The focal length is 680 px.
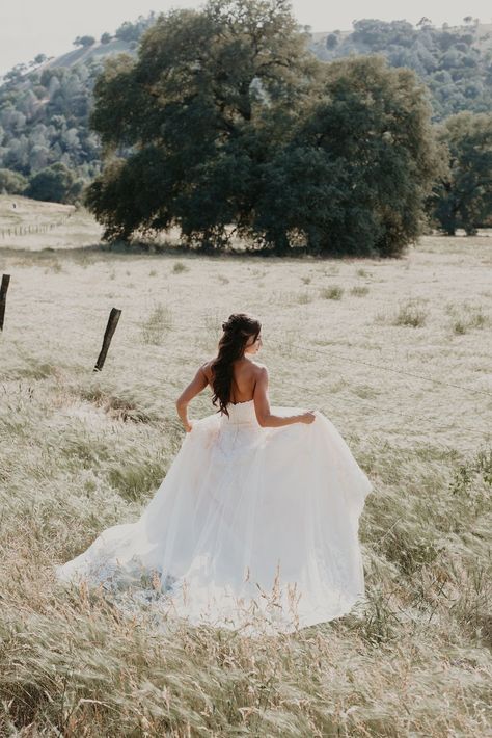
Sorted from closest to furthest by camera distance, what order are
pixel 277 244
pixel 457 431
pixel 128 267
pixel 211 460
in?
pixel 211 460
pixel 457 431
pixel 128 267
pixel 277 244

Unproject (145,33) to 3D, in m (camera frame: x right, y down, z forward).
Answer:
(-5.92, -19.78, 40.16)

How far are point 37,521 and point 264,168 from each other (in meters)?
33.9

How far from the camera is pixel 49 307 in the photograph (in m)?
17.2

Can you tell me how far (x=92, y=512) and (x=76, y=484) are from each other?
0.66m

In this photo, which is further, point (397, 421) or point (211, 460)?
point (397, 421)

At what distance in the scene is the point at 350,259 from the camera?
120ft

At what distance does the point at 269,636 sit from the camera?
3797 mm

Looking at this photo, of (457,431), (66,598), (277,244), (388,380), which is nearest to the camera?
(66,598)

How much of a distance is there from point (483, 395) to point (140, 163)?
3310 cm

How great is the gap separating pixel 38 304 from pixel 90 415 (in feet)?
32.0

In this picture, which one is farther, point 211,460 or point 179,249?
point 179,249

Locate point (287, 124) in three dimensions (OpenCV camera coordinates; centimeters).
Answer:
(225, -1341, 3728)

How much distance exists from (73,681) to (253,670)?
922 millimetres

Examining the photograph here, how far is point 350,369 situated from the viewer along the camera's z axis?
1169 cm

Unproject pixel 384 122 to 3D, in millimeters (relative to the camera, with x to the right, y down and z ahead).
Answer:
(7627, -13568, 37406)

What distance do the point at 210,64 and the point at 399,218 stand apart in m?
14.0

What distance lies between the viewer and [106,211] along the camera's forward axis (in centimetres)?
4244

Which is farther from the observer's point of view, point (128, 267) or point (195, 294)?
point (128, 267)

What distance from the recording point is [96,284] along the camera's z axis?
898 inches

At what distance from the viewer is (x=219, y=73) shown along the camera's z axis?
127 ft

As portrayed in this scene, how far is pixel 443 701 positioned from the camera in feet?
10.7

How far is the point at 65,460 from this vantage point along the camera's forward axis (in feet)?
22.6
